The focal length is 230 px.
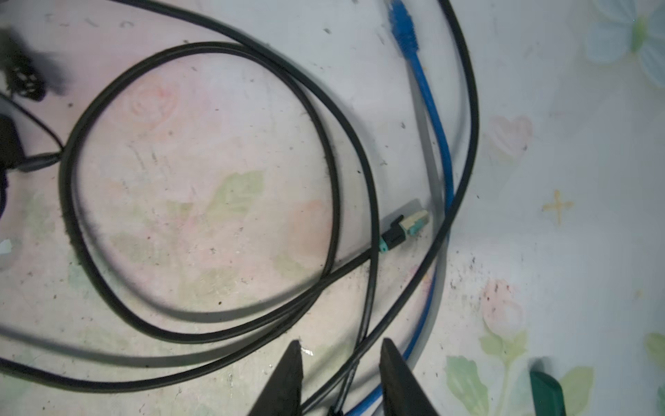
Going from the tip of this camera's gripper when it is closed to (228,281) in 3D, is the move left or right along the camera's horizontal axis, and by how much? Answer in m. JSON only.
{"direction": "left", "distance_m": 0.082}

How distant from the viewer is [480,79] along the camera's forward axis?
0.621 feet

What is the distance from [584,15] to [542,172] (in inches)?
5.07

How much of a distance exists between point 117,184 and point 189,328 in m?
0.113

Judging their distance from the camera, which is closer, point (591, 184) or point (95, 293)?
point (95, 293)

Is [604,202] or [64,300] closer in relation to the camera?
[64,300]

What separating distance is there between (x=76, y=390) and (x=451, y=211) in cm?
27.8

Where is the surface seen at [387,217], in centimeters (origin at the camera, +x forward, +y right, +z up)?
(18.3, 3.9, 0.0)

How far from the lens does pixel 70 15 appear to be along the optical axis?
0.175 m

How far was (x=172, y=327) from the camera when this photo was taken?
0.571 ft

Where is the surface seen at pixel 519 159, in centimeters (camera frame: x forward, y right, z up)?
(19.0, 14.7, 4.5)

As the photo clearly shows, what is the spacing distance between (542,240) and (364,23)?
21.7 centimetres

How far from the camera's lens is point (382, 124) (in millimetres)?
184

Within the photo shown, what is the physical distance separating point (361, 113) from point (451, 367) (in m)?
0.199

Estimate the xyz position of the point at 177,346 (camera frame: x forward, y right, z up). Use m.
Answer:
(0.174, -0.120, -0.089)

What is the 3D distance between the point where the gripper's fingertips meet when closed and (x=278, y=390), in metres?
0.031

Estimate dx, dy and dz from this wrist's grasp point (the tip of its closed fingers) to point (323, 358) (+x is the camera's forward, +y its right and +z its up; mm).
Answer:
(85, -10, -50)

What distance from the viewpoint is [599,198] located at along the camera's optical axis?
0.192 metres

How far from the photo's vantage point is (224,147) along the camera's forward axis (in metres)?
0.178

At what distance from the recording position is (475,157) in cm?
16.9

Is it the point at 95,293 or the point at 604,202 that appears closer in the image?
the point at 95,293

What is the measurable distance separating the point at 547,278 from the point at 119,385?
1.068ft

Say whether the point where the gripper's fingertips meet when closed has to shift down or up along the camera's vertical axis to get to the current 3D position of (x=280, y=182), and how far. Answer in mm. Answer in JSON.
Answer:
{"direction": "up", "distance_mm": 76}

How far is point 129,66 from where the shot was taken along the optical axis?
176 millimetres

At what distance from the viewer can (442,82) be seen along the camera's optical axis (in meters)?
0.188
